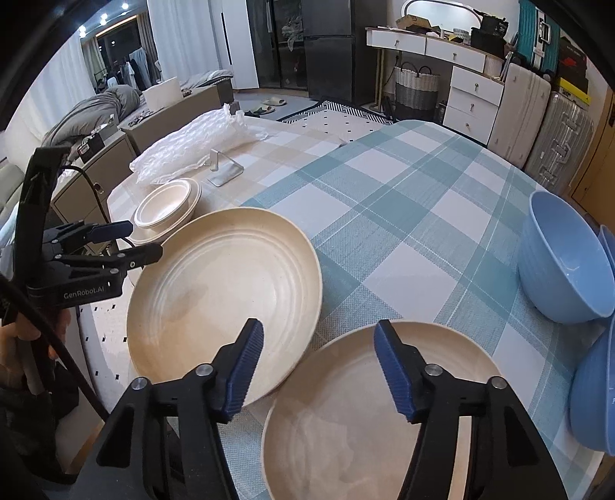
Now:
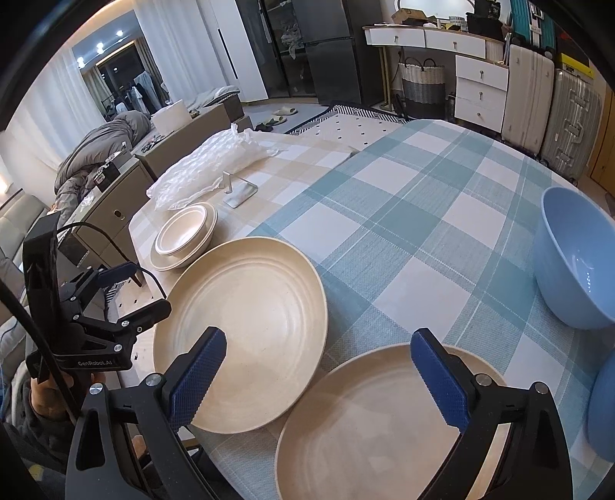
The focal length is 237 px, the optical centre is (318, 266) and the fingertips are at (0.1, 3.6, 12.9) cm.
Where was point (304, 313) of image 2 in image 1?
[294, 287]
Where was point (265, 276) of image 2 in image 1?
[253, 248]
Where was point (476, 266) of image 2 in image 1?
[462, 257]
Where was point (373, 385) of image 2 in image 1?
[362, 364]
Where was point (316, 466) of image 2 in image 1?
[304, 451]
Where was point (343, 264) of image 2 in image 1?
[333, 243]
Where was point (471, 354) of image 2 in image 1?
[463, 335]
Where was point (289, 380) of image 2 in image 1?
[276, 355]
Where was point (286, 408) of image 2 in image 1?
[272, 386]
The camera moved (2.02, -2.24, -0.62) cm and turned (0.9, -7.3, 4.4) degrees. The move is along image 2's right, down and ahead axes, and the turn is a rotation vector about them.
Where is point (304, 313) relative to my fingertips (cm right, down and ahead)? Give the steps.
In image 1: (294, 287)
Lens distortion: small
With the camera's turn undone = (294, 287) rotated by (-0.9, 7.3, -4.4) degrees = (326, 291)
Disparity in x = 326 - 304 = 22 px
Pixels from centre = 326 - 318 = 8 px
Depth = (focal length × move right - pixels from centre × move ahead) / disparity = (237 × 2.02 - 8 × (-0.62)) / 22 = (478.74 - (-4.96)) / 22 = 483.7 / 22 = 22.0 cm
Right of the camera = (x - centre x) × depth / focal length = (304 - 318) × 22.0 / 237 = -1.3 cm
Down from the camera = (y - centre y) × depth / focal length = (313 - 266) × 22.0 / 237 = 4.4 cm
Offset = (right, down, depth) - fingertips = (-1.3, 4.4, 22.0) - (0.1, 3.6, 12.9) = (-1.4, 0.8, 9.1) cm
Between the fingers? no
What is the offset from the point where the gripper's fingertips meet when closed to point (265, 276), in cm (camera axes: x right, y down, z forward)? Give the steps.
In image 1: (253, 248)
Lens distortion: small
With the camera's turn undone = (253, 248) rotated by (-0.9, 7.3, -4.4) degrees = (284, 256)
Disparity in y = 256 - 276 = -20 px
Pixels from centre = 256 - 266 = -10 px
Depth = (focal length × move down - pixels from centre × move ahead) / disparity = (237 × (-2.24) - (-10) × (-0.62)) / (-20) = (-530.88 - 6.2) / (-20) = -537.08 / (-20) = 26.9 cm
Right of the camera ≈ -6.2 cm
Down from the camera ≈ 1.2 cm
Offset = (right, down, depth) - fingertips = (-6.2, 1.2, 26.9) - (0.1, 3.6, 12.9) = (-6.3, -2.4, 14.0) cm
Between the fingers? no
